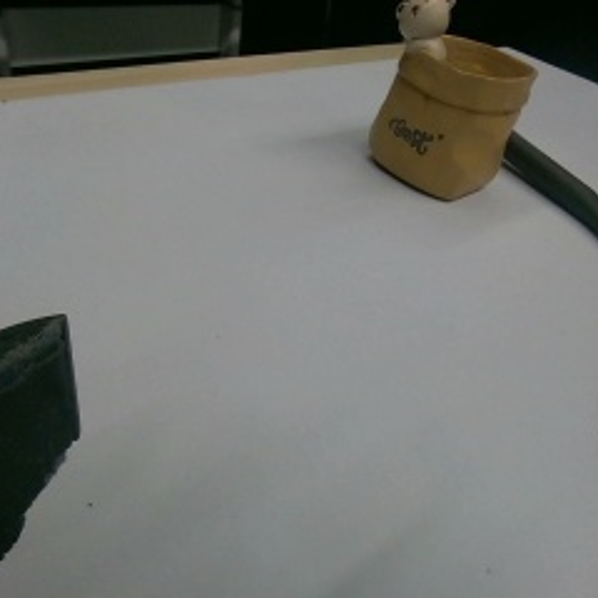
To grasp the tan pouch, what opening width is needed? 74 mm.
